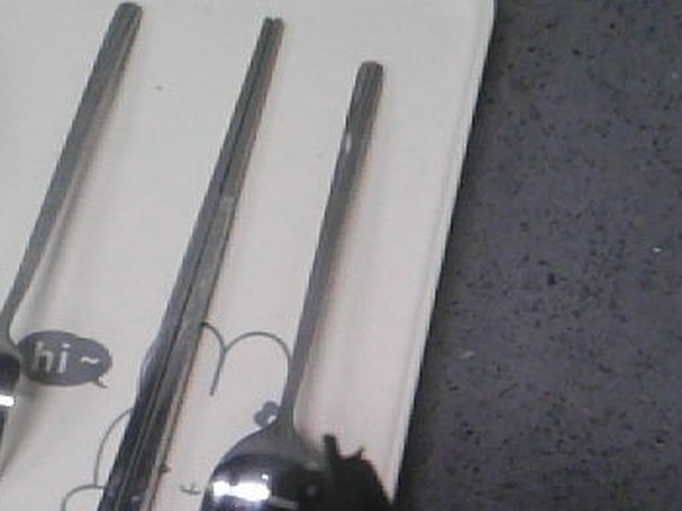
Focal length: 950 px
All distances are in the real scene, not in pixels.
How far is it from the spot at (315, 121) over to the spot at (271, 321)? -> 7.7 cm
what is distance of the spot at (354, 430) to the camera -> 29.0 cm
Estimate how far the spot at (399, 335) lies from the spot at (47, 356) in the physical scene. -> 11.3 cm
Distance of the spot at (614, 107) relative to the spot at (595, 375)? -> 9.8 cm
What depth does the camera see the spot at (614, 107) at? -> 33.7 cm
